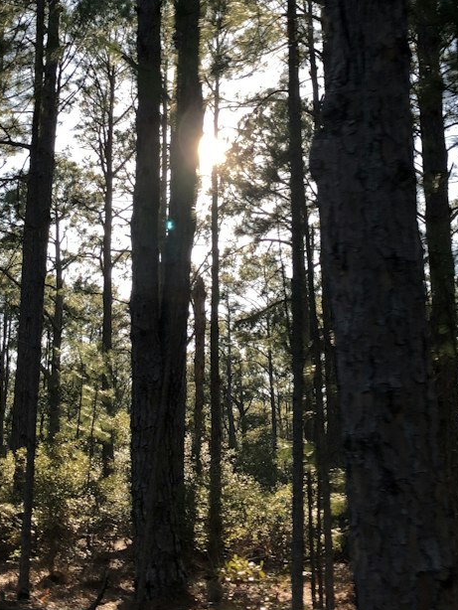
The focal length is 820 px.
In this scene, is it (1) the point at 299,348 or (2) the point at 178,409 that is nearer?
(1) the point at 299,348

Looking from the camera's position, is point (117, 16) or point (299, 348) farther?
point (117, 16)

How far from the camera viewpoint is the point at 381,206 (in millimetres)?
3336

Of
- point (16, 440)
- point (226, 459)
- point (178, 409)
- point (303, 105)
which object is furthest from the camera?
point (226, 459)

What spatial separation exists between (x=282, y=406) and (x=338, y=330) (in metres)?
52.5

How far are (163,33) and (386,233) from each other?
719 cm

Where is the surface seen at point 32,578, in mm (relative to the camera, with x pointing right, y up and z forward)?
(-2001, -2739, 8617)

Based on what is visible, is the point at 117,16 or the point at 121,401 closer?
the point at 117,16

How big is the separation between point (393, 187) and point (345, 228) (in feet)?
0.86

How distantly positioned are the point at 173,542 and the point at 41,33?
21.7 ft

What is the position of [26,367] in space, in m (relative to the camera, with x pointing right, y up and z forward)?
(-2.66, -0.79, 10.77)

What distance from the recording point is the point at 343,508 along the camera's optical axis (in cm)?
1113

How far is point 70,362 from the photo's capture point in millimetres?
21563

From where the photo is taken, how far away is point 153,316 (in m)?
7.41

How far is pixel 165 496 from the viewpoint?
732cm

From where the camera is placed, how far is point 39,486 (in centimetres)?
983

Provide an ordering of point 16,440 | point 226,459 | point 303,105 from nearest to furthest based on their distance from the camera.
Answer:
point 303,105 < point 16,440 < point 226,459

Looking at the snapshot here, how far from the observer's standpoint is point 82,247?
71.2 feet

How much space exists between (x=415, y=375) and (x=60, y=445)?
8566mm

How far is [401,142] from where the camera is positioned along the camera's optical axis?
133 inches

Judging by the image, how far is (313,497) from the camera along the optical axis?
1078 centimetres

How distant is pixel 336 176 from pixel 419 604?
1.67 meters

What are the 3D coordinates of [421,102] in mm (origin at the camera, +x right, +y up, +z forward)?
(1733, 1820, 7230)
